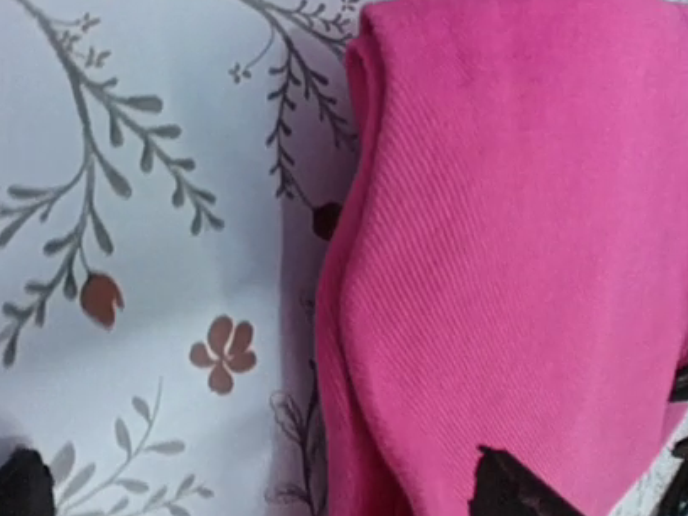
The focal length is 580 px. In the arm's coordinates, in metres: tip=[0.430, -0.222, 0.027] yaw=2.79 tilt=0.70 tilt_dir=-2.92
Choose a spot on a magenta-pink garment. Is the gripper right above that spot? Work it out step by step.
Magenta-pink garment: pixel (528, 260)
Where the gripper would land: (189, 427)
Gap right in the picture ~ 0.077 m
Gap up in the picture ~ 0.031 m
Picture right, in the arm's axes = (cos(yaw), sin(yaw)) = (cos(2.79), sin(2.79)) = (-0.939, 0.344)
Picture up, in the arm's axes = (-sin(yaw), cos(yaw)) = (-0.344, -0.939)
Move = gap right * picture right + gap up * picture up = 0.077 * (-0.939, 0.344) + 0.031 * (-0.344, -0.939) = (-0.083, -0.003) m
New position = tip + move = (0.430, -0.222) + (-0.083, -0.003) = (0.347, -0.225) m
Distance to move = sqrt((-0.083)**2 + (-0.003)**2) = 0.083 m
Lined up (within 0.02 m)? 0.083 >= 0.02, so no
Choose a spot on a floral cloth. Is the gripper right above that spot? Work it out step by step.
Floral cloth: pixel (41, 142)
Where the gripper would land: (189, 427)
Gap right in the picture ~ -0.027 m
Gap up in the picture ~ 0.060 m
Picture right, in the arm's axes = (cos(yaw), sin(yaw)) = (cos(2.79), sin(2.79)) = (-0.939, 0.344)
Picture up, in the arm's axes = (-sin(yaw), cos(yaw)) = (-0.344, -0.939)
Move = gap right * picture right + gap up * picture up = -0.027 * (-0.939, 0.344) + 0.060 * (-0.344, -0.939) = (0.005, -0.066) m
New position = tip + move = (0.430, -0.222) + (0.005, -0.066) = (0.435, -0.288) m
Distance to move = sqrt(0.005**2 + (-0.066)**2) = 0.066 m
Lined up (within 0.02 m)? 0.066 >= 0.02, so no
